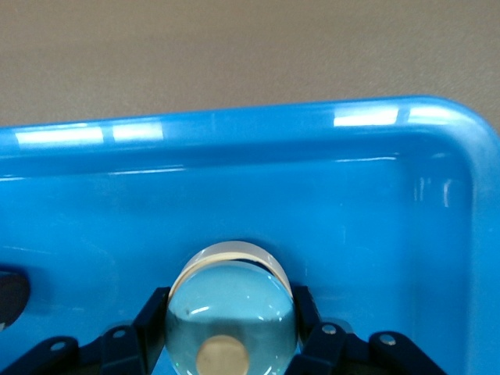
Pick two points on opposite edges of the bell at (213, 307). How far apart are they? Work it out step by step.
Actual size ≈ 5.4 cm
Edge pixels: (167, 307), (294, 307)
Apparent size = 294 - 167 = 127 px
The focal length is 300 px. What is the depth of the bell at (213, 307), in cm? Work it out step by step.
Distance = focal length × actual size / apparent size = 300 × 5.4 / 127 = 12.8 cm
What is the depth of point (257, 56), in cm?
14.8
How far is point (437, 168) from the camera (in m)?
0.13
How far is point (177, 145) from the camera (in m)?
0.12
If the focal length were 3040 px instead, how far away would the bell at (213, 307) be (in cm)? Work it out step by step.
Distance = focal length × actual size / apparent size = 3040 × 5.4 / 127 = 129.3 cm
